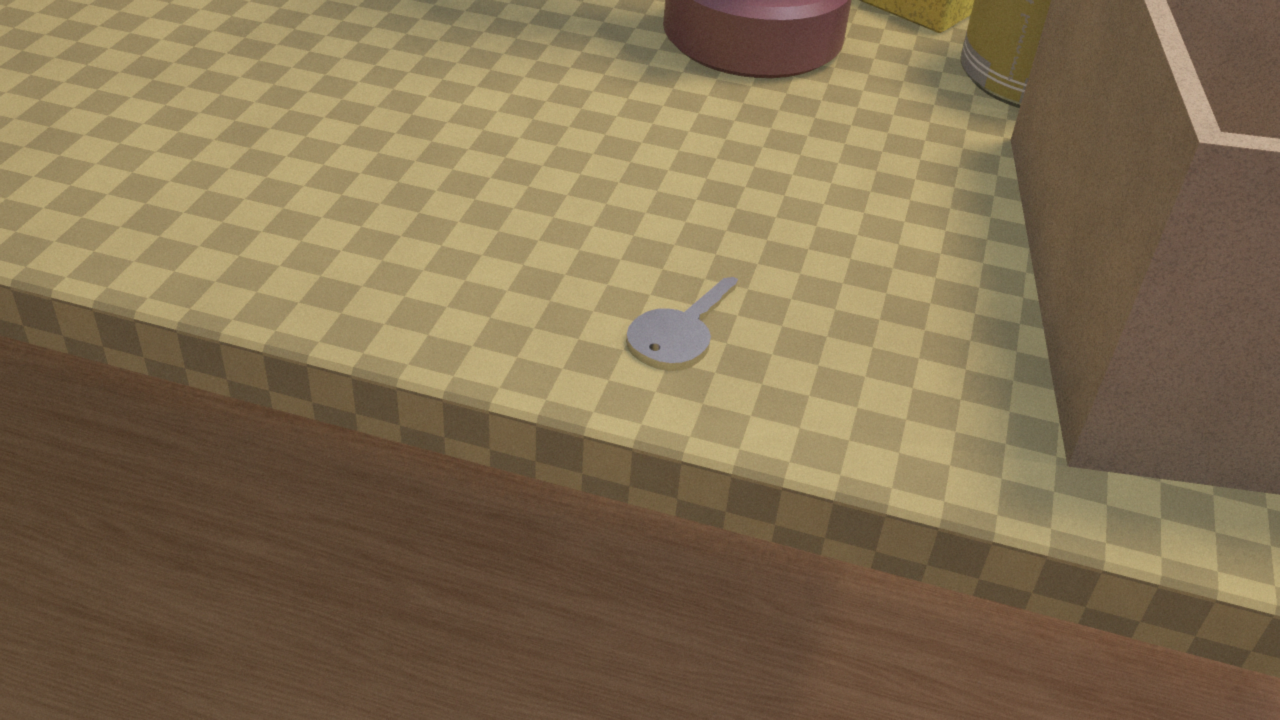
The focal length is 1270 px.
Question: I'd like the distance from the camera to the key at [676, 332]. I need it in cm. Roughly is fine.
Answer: 44

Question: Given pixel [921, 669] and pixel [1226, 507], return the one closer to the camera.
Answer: pixel [1226, 507]

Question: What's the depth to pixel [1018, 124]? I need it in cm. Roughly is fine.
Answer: 54

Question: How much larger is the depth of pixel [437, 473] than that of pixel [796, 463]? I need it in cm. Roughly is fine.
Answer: 106

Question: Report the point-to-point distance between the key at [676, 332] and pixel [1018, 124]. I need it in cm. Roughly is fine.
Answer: 20

